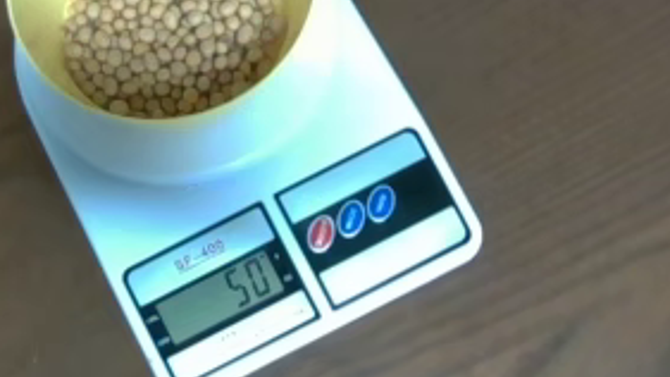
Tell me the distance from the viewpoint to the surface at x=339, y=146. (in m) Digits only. 0.340
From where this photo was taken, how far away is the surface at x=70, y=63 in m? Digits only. 0.309
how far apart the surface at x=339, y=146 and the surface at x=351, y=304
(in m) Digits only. 0.067
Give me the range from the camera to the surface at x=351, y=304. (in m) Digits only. 0.330
